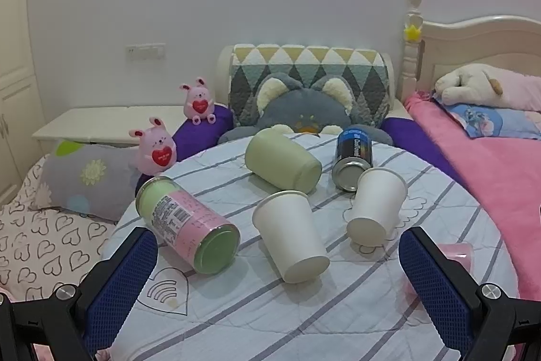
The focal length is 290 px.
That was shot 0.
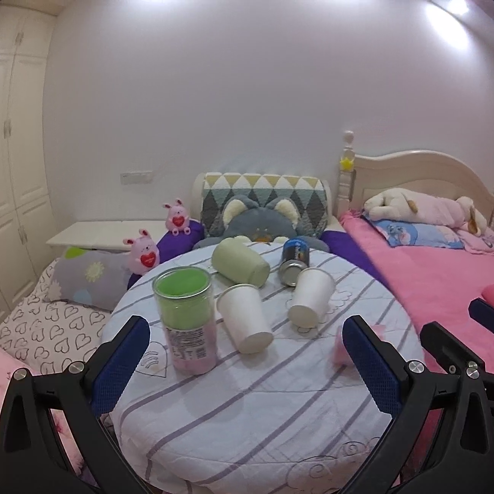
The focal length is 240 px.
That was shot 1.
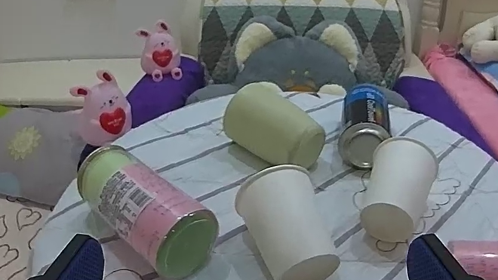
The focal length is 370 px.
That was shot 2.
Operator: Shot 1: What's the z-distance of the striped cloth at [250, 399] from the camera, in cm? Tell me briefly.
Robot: Depth: 24.5 centimeters.
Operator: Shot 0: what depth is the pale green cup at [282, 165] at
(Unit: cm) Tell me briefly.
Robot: It's about 42.4 centimeters away.
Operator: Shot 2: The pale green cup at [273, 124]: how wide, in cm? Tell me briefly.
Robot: Maybe 7.4 centimeters.
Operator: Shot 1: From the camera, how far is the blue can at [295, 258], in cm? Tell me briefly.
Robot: It's roughly 44.6 centimeters from the lens.
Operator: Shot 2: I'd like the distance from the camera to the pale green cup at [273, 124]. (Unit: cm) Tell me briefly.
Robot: 40.3 centimeters from the camera.
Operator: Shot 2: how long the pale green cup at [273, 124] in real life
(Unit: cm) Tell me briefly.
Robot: Looks like 12.2 centimeters.
